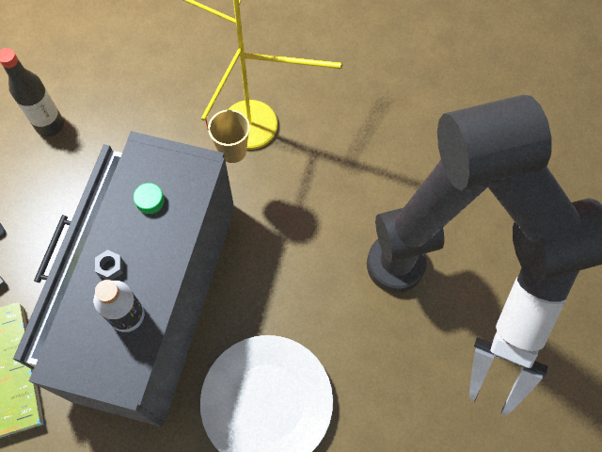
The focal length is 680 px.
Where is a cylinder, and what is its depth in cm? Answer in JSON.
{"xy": [149, 198], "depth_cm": 108.9}
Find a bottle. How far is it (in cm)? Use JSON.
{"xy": [31, 96], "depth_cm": 127.0}
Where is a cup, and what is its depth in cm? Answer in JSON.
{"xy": [229, 133], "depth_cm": 119.9}
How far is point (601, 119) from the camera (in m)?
1.427
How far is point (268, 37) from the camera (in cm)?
149.8
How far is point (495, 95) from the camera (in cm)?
144.7
